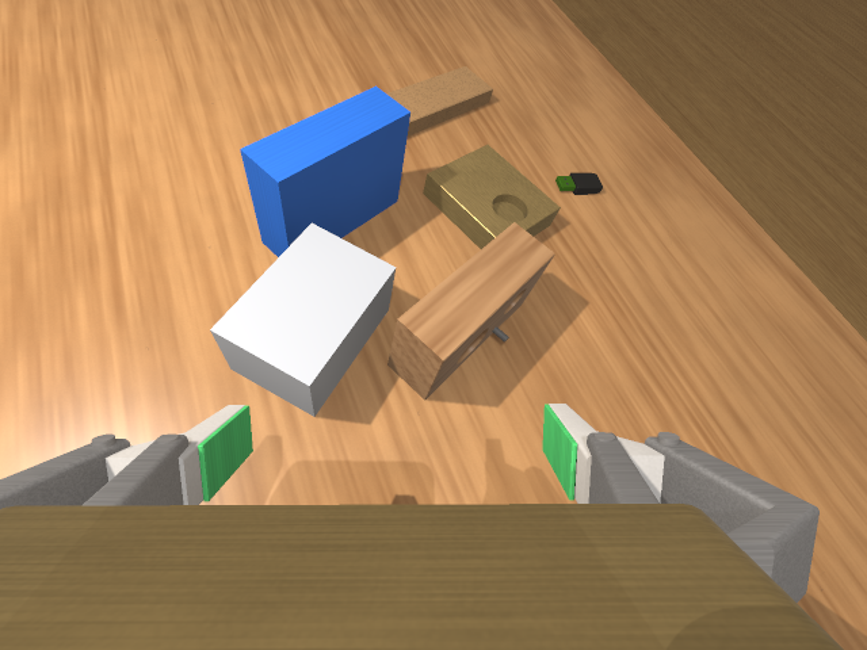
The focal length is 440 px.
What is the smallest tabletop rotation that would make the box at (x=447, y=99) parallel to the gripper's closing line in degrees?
41
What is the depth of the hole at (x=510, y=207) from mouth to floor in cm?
0.7
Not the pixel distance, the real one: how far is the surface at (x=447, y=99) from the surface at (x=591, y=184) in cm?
13.3
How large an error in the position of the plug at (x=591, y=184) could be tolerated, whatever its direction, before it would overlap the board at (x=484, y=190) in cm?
3.3
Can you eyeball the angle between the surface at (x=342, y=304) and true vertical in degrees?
90
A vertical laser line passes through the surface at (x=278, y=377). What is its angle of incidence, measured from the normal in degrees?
90
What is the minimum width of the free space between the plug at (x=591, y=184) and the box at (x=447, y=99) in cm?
9.7
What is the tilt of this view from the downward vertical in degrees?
31
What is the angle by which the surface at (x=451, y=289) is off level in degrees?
0
